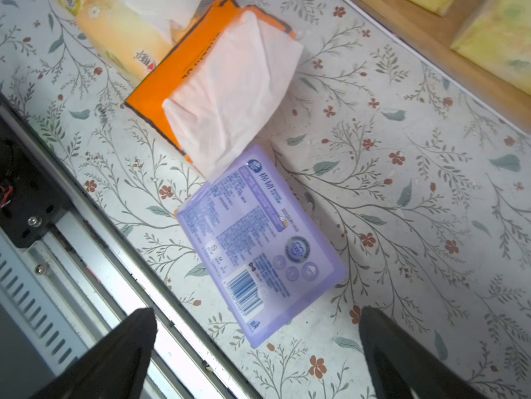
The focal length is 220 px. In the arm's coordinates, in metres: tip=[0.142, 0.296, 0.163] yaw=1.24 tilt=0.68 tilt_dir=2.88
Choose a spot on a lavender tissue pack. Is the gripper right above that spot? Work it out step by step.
Lavender tissue pack: at (271, 261)
Going straight down, the gripper lands at: (264, 286)
Offset right in the picture ≈ 0.006 m
Offset up in the picture ≈ 0.020 m
Picture right, in the arm's axes = (cos(yaw), sin(yaw)) = (cos(1.24), sin(1.24)) = (0.325, 0.946)
Picture up, in the arm's axes = (-sin(yaw), cos(yaw)) = (-0.946, 0.325)
Move = offset right × picture right + offset up × picture up = 0.006 × (0.325, 0.946) + 0.020 × (-0.946, 0.325) = (-0.017, 0.012) m
New position = tip + move = (0.142, 0.296) + (-0.017, 0.012) = (0.125, 0.308) m
Length of the move = √((-0.017)² + 0.012²) = 0.021 m
Lined up (within 0.02 m)? 0.021 ≥ 0.02, so no
